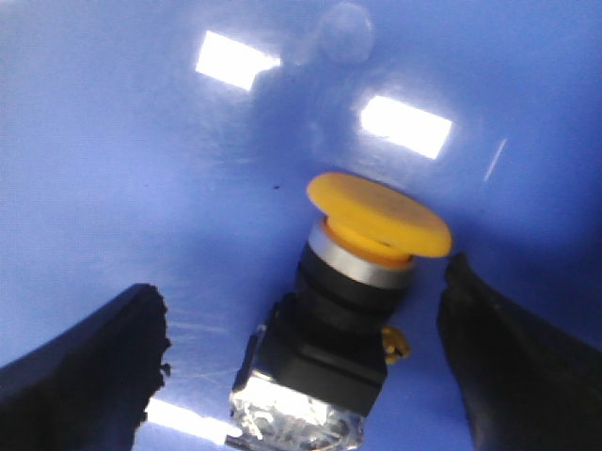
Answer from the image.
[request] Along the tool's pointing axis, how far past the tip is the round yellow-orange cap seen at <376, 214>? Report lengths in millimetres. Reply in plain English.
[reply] To be level with the round yellow-orange cap seen at <376, 214>, the gripper must still advance 8 millimetres.
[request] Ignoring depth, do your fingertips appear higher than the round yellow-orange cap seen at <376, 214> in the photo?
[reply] No.
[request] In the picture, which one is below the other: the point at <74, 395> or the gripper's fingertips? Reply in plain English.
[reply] The point at <74, 395> appears below the gripper's fingertips in the picture.
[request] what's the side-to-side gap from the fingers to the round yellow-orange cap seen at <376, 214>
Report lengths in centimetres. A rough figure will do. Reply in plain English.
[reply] Lining my fingers up with the round yellow-orange cap seen at <376, 214> takes a sideways move of 2 centimetres to the right.
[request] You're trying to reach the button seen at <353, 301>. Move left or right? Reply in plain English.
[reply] In the photo, the button seen at <353, 301> is found to the right of the gripper.
